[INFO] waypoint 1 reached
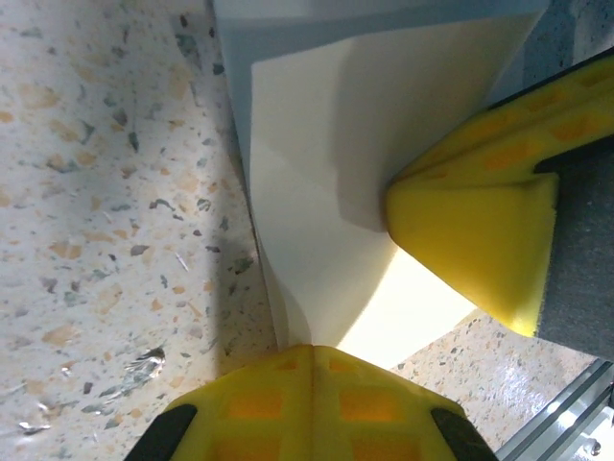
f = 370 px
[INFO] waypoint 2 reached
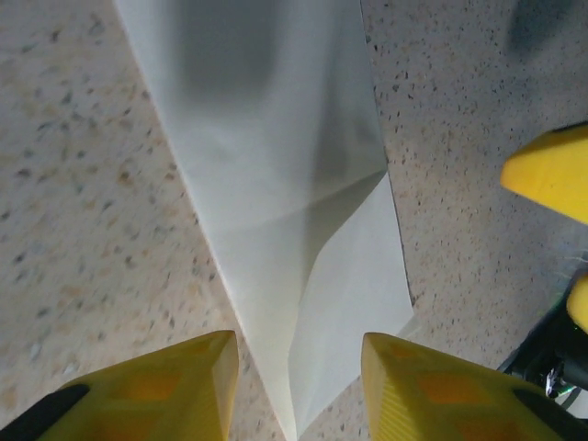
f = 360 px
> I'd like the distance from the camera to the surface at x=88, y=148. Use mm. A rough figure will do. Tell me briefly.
Approximately 95 millimetres.
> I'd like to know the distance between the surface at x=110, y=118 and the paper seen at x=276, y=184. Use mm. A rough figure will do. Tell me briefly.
Estimated: 58 millimetres.
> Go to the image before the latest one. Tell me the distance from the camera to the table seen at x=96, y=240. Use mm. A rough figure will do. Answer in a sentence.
That's 62 millimetres.
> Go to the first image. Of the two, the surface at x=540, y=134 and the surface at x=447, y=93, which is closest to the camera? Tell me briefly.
Looks like the surface at x=540, y=134.
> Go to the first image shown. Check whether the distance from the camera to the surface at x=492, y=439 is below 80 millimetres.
No.
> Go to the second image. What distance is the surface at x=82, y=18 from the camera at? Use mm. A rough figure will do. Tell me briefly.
Somewhere near 89 millimetres.
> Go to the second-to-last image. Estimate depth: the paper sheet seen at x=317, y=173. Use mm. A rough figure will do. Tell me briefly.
Estimated at 81 millimetres.
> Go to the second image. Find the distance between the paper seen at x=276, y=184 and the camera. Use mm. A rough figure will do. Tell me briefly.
Estimated at 133 millimetres.
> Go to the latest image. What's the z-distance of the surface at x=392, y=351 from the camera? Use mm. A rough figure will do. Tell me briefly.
About 78 millimetres from the camera.
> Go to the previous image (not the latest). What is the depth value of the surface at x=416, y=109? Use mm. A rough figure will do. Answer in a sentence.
The camera is 91 millimetres from the surface at x=416, y=109.
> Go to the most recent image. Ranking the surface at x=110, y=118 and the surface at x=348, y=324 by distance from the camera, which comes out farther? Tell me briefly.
the surface at x=348, y=324
